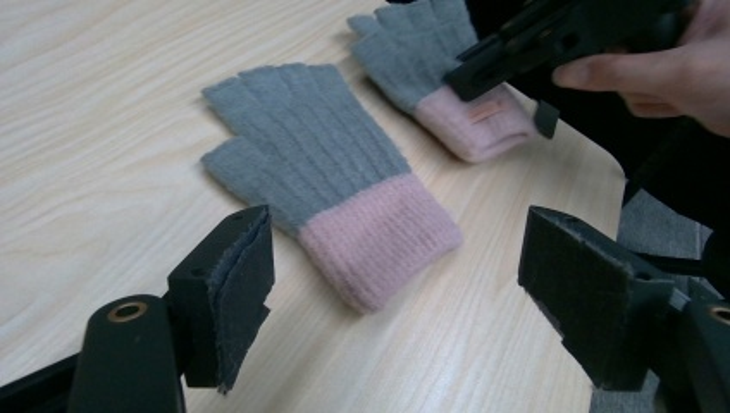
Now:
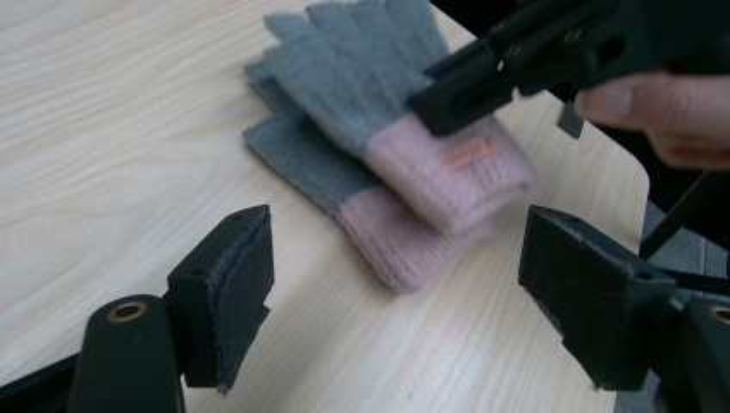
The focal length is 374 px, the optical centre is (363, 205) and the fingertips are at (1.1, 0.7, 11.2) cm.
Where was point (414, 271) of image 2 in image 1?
[374, 291]
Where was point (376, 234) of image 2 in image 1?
[335, 256]
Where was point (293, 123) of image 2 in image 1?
[254, 144]
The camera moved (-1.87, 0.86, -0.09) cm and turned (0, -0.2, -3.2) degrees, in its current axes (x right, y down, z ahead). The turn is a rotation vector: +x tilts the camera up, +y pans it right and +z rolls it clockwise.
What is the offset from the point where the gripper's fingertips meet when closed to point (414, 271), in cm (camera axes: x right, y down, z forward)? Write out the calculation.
In image 1: (374, 291)
Lens distortion: small
Without the rotation = (374, 291) rotated by (0, 0.2, 3.2) degrees = (370, 292)
Parallax in x = 370 - 414 = -44 px
Pixels from centre = 370 - 363 = 7 px
Depth = (focal length * move right - pixels from centre * move ahead) / parallax = (374 * (-1.87) - 7 * (-0.09)) / (-44) = (-699.38 - (-0.63)) / (-44) = -698.75 / (-44) = 15.9 cm
Right of the camera = (x - centre x) * depth / focal length = (414 - 363) * 15.9 / 374 = 2.2 cm
Down from the camera = (y - centre y) * depth / focal length = (271 - 205) * 15.9 / 374 = 2.8 cm
Offset = (right, down, depth) - fingertips = (2.2, 2.8, 15.9) - (1.1, 0.7, 11.2) = (1.1, 2.1, 4.7) cm
Would the fingertips close on that exact spot? no
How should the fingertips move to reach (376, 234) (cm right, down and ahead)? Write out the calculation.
In image 1: (335, 256)
Lens distortion: small
Without the rotation = (335, 256) rotated by (0, 0.2, 3.2) degrees = (334, 254)
Parallax in x = 334 - 376 = -42 px
Pixels from centre = 334 - 363 = -29 px
Depth = (focal length * move right - pixels from centre * move ahead) / parallax = (374 * (-1.87) - (-29) * (-0.09)) / (-42) = (-699.38 - 2.61) / (-42) = -701.99 / (-42) = 16.7 cm
Right of the camera = (x - centre x) * depth / focal length = (376 - 363) * 16.7 / 374 = 0.6 cm
Down from the camera = (y - centre y) * depth / focal length = (234 - 205) * 16.7 / 374 = 1.3 cm
Offset = (right, down, depth) - fingertips = (0.6, 1.3, 16.7) - (1.1, 0.7, 11.2) = (-0.5, 0.6, 5.5) cm
Would the fingertips close on that exact spot? no
